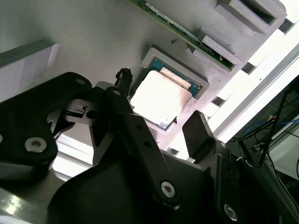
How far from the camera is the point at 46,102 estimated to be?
78 millimetres

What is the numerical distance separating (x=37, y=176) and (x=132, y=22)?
0.410 feet

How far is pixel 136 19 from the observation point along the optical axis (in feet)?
0.465

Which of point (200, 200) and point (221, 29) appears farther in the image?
point (221, 29)

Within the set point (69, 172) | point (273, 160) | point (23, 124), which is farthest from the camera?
point (273, 160)

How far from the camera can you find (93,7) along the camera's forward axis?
0.456 ft

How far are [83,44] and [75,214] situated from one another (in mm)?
138

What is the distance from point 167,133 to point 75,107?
10.5cm

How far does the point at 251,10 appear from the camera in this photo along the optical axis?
0.388ft

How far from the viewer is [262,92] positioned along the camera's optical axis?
0.173m

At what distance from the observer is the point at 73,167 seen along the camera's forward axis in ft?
0.805

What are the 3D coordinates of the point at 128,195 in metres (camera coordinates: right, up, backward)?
(-0.007, -0.029, -0.063)

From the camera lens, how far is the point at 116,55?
0.516 feet

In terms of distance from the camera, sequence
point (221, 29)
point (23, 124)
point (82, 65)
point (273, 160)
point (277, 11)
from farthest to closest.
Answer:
1. point (273, 160)
2. point (82, 65)
3. point (221, 29)
4. point (277, 11)
5. point (23, 124)

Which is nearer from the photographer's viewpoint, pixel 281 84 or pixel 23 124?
pixel 23 124

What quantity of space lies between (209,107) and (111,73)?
101mm

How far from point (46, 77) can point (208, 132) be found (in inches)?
5.93

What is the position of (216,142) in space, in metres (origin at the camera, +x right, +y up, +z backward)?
(0.043, -0.020, -0.118)

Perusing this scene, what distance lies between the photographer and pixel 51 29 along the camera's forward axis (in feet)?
0.490

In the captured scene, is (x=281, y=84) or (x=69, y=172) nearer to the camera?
(x=281, y=84)

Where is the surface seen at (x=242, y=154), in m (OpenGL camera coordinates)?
(0.576, -0.269, -1.129)

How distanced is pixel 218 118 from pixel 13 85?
0.591 feet

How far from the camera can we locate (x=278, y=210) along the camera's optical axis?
0.081 meters
